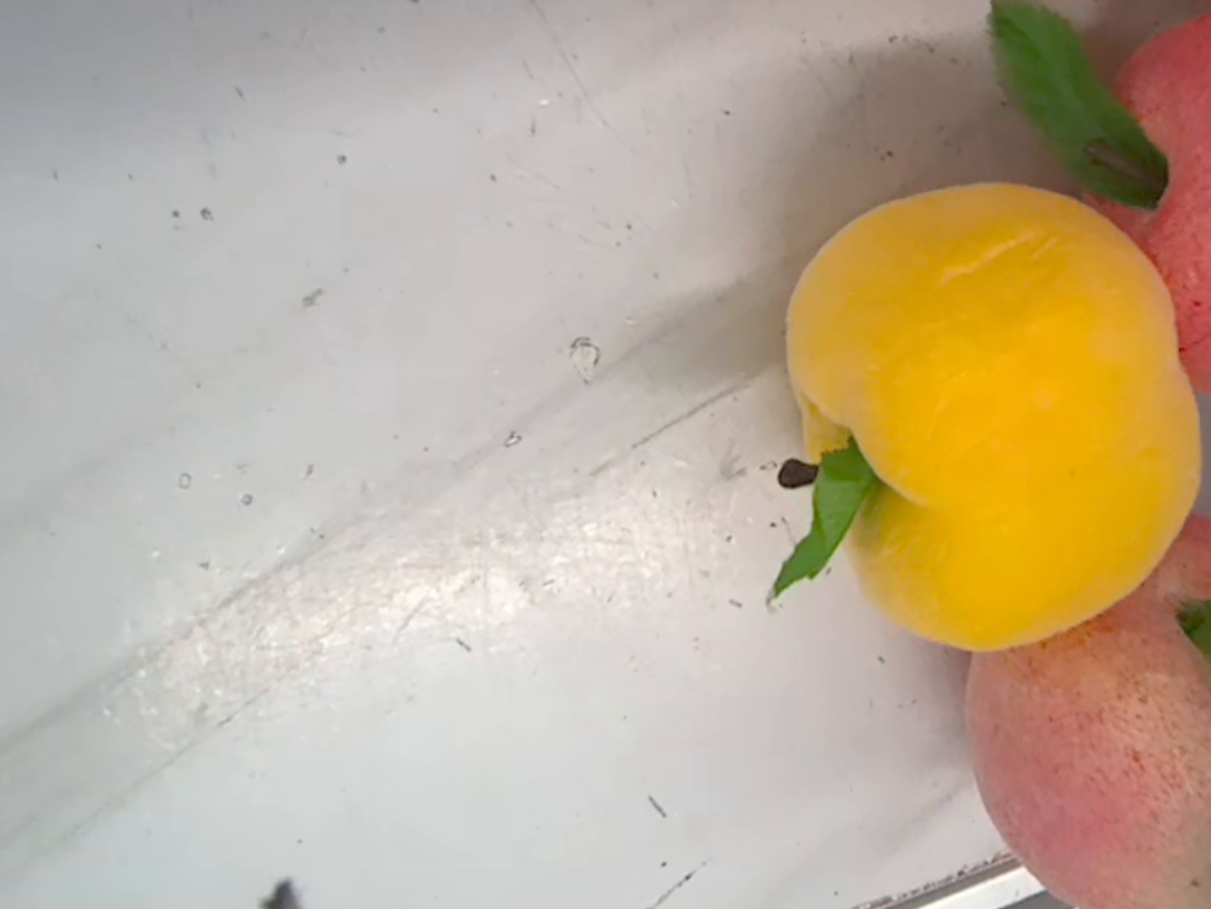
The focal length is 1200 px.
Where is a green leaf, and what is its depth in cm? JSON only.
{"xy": [1042, 57], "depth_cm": 25.1}
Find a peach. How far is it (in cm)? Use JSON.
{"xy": [1160, 792], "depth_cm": 21.5}
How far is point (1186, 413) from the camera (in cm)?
20.9
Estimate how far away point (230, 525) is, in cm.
21.4
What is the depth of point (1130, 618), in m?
0.228
